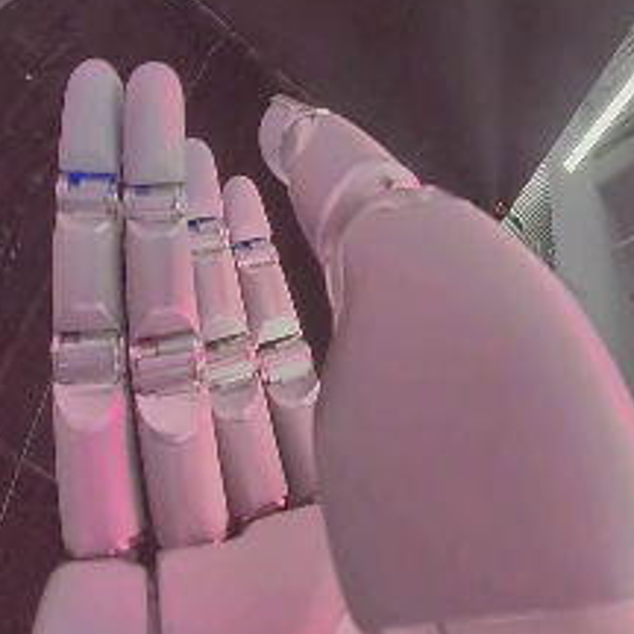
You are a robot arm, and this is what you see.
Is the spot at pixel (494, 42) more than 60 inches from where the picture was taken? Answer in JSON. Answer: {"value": false}
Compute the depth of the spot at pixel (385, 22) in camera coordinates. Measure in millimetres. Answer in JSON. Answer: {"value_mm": 897}
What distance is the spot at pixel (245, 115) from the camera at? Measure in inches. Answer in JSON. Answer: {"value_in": 36.2}
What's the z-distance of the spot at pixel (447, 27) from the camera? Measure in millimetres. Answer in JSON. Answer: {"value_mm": 900}
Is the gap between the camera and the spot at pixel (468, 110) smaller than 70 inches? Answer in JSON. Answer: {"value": true}
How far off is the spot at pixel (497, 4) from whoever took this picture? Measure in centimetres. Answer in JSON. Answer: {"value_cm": 85.1}
